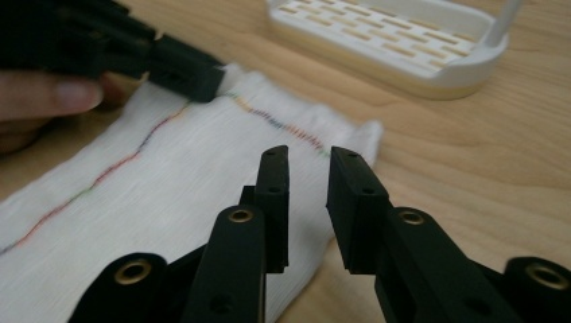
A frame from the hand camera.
the spot at (152, 190) distance to camera: 15.3 cm
the spot at (78, 128) z distance from camera: 18.6 cm
the spot at (152, 190) ↔ the spot at (158, 244) distance: 3.1 cm
the spot at (470, 137) distance to camera: 15.7 cm
